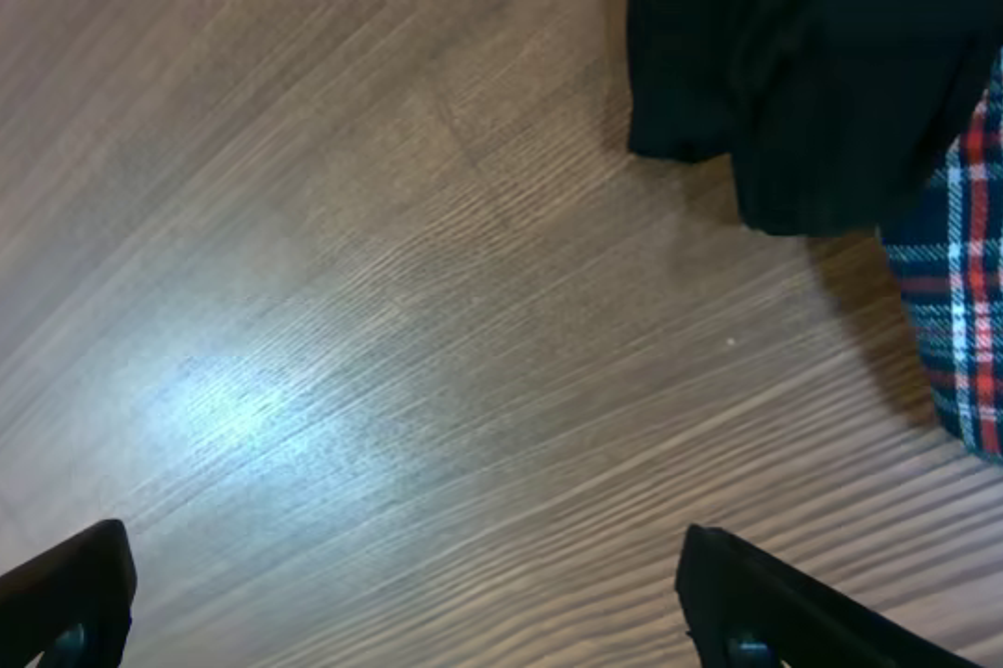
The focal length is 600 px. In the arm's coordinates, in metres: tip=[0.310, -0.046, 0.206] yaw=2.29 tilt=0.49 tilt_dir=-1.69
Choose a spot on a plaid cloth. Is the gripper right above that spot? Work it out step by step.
Plaid cloth: at (974, 318)
Spot straight below the gripper: (569, 375)
Error right in the image ≈ 0.144 m
Error up in the image ≈ 0.034 m
Image right, in the arm's axes = (cos(yaw), sin(yaw)) = (cos(2.29), sin(2.29)) = (-0.659, 0.752)
Image up, in the arm's axes = (-sin(yaw), cos(yaw)) = (-0.752, -0.659)
Move = error right × image right + error up × image up = 0.144 × (-0.659, 0.752) + 0.034 × (-0.752, -0.659) = (-0.120, 0.086) m
New position = tip + move = (0.310, -0.046) + (-0.120, 0.086) = (0.190, 0.040) m
Distance to move = √((-0.120)² + 0.086²) = 0.148 m
Lined up (within 0.02 m)? 0.148 ≥ 0.02, so no
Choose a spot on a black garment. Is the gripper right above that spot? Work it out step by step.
Black garment: at (797, 93)
Spot straight below the gripper: (569, 375)
Error right in the image ≈ 0.079 m
Error up in the image ≈ 0.107 m
Image right, in the arm's axes = (cos(yaw), sin(yaw)) = (cos(2.29), sin(2.29)) = (-0.659, 0.752)
Image up, in the arm's axes = (-sin(yaw), cos(yaw)) = (-0.752, -0.659)
Move = error right × image right + error up × image up = 0.079 × (-0.659, 0.752) + 0.107 × (-0.752, -0.659) = (-0.133, -0.011) m
New position = tip + move = (0.310, -0.046) + (-0.133, -0.011) = (0.177, -0.057) m
Distance to move = √((-0.133)² + (-0.011)²) = 0.133 m
Lined up (within 0.02 m)? 0.133 ≥ 0.02, so no
